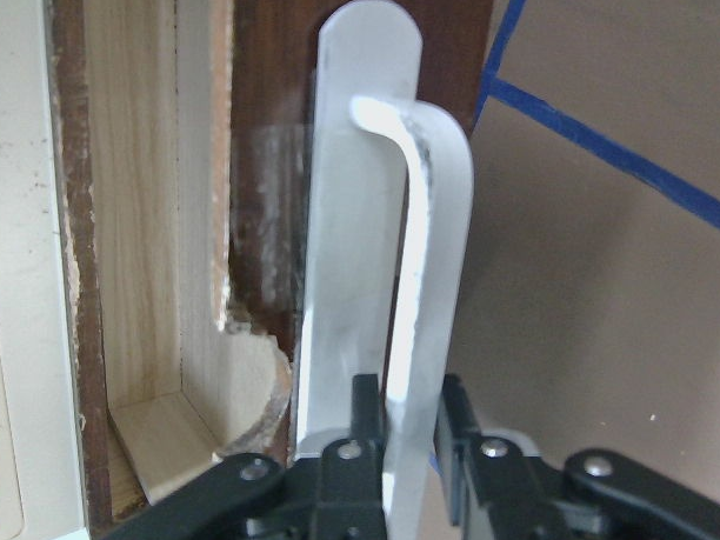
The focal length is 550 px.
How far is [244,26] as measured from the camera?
0.356 ft

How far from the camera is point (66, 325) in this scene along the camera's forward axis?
249mm

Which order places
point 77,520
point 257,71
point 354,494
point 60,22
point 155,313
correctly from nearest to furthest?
point 354,494
point 257,71
point 60,22
point 77,520
point 155,313

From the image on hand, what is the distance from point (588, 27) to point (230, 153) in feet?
0.68

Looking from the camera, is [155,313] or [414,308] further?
[155,313]

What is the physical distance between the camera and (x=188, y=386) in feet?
1.21

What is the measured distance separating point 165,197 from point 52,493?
0.17 meters

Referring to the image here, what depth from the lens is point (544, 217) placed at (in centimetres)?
28.5

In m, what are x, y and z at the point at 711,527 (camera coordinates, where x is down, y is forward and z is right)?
(0.041, 0.086, 0.056)

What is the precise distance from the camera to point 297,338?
145 mm

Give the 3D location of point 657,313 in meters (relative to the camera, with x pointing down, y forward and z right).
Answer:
(0.020, 0.246, 0.134)

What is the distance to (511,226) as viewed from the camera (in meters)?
0.30

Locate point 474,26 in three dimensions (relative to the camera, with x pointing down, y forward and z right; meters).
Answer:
(-0.060, 0.136, 0.028)

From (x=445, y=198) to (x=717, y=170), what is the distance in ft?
0.55

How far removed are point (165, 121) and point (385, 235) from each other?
209 mm

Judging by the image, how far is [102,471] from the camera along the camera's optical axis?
0.923 feet

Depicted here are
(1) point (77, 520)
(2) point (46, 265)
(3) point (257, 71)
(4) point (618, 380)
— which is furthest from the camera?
(1) point (77, 520)

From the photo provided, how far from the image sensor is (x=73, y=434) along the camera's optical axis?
271mm

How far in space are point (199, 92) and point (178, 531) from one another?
0.805 ft

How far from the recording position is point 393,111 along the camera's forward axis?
0.11 metres

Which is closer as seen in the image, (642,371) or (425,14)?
(425,14)

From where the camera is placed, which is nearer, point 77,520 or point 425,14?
point 425,14

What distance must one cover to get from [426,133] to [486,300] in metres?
0.23
